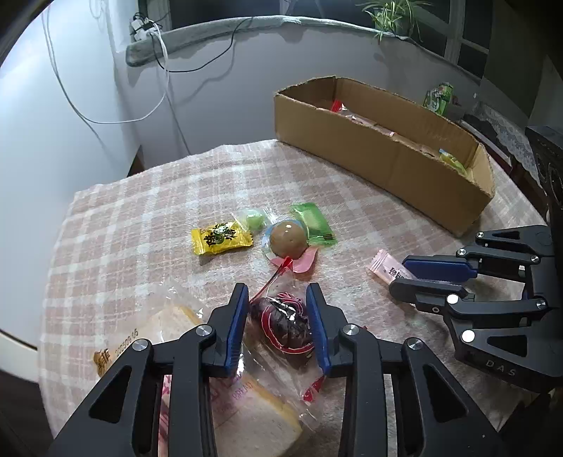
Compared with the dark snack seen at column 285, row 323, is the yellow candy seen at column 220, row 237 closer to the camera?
No
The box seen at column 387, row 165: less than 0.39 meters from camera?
Yes
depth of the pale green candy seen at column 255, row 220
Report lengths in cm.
About 16.7 centimeters from the camera.
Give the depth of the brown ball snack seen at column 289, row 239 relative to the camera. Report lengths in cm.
Approximately 15.2 centimeters.
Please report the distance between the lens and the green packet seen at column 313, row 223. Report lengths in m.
0.168 meters from the camera.
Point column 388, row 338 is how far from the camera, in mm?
It's 119 millimeters away.
